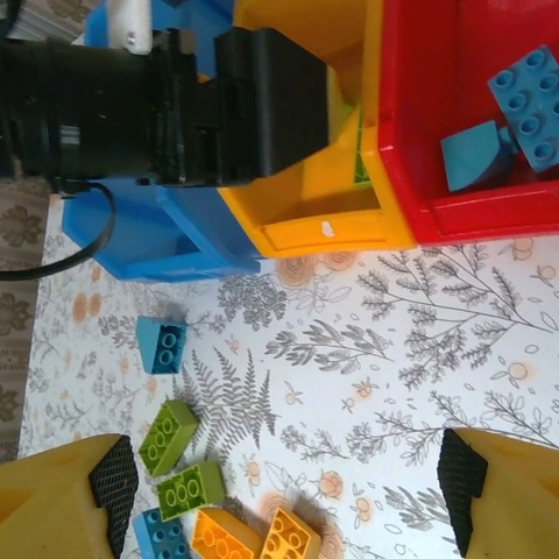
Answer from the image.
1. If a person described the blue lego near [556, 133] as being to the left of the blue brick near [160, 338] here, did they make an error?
yes
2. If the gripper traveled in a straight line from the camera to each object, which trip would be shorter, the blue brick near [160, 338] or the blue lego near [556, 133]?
the blue lego
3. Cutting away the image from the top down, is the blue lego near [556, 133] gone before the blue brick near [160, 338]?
yes
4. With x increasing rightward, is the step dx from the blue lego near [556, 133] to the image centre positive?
no
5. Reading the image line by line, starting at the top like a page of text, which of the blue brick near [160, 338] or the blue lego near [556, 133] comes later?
the blue brick
